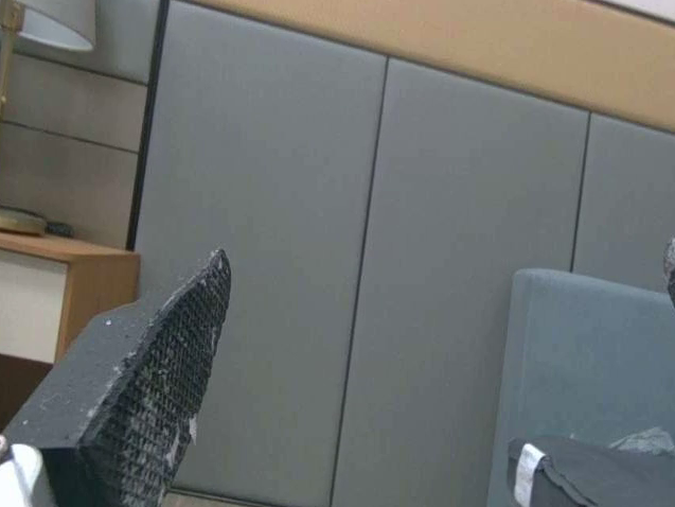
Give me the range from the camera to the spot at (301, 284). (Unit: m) Somewhere near 1.315 m.
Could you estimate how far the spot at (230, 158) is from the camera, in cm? The camera is 132.6 cm from the spot at (230, 158).
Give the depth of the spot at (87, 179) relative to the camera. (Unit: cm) Its depth is about 134.1 cm.
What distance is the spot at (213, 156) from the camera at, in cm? Looks like 132.8 cm.
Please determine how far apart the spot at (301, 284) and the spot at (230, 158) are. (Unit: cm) The distance is about 29.2 cm.
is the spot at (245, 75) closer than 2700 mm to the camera yes
